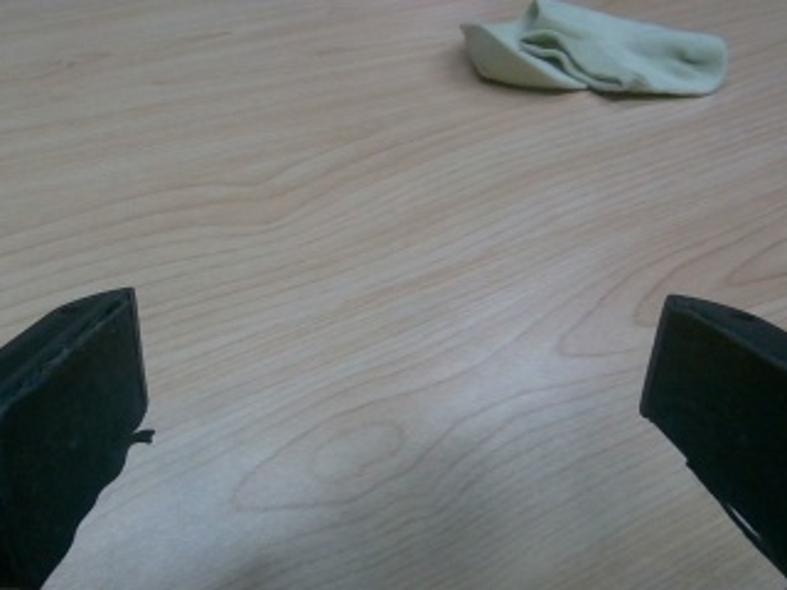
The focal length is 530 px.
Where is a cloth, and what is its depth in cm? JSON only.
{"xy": [571, 47], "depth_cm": 26.9}
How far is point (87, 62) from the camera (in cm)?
30.0
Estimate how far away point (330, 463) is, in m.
0.13
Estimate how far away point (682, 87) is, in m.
0.26
